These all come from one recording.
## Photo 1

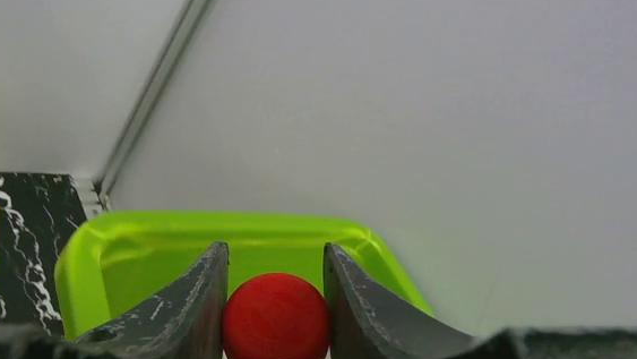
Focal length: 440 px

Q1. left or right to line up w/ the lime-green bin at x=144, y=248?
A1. left

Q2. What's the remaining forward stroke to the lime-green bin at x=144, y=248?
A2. 0.077 meters

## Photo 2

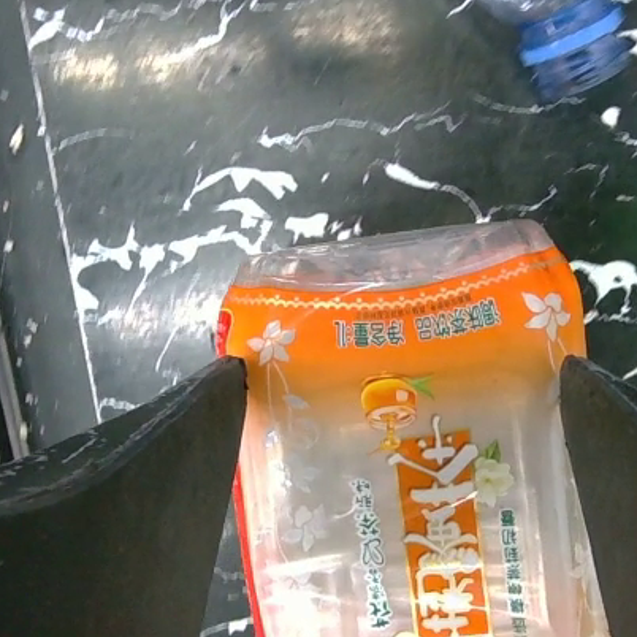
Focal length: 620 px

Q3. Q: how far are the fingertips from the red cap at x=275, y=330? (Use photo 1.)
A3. 0.036 meters

